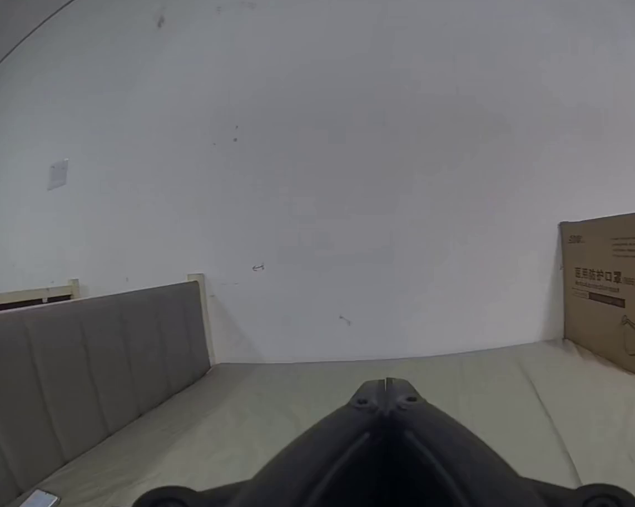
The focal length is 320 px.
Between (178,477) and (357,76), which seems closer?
(178,477)

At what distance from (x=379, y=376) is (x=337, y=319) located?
29.6 centimetres

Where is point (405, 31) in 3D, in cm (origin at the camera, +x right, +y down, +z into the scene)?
(33.9, -98.4, 113.5)

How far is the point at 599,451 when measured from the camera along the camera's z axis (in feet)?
1.135

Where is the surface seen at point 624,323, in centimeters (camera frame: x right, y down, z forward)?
(91.9, 22.5, 62.9)

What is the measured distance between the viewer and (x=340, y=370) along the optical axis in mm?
1097

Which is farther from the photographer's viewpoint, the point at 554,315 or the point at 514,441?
the point at 554,315

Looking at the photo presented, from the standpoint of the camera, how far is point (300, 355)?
4.061 ft

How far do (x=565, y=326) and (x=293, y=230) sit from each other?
47.25 inches

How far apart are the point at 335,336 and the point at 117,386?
2.614 ft

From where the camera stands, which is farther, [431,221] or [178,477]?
[431,221]

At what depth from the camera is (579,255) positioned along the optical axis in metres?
0.898

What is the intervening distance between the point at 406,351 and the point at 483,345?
12.37 inches

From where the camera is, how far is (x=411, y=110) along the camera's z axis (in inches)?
44.82

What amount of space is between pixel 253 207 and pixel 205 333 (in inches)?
21.84

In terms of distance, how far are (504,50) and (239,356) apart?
178.0cm

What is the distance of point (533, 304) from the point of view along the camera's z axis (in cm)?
105.2

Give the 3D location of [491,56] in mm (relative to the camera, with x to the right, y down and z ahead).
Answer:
(718, -877, 1057)

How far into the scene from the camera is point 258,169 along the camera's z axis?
126.5cm

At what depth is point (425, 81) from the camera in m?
1.123

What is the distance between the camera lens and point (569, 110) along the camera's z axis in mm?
987
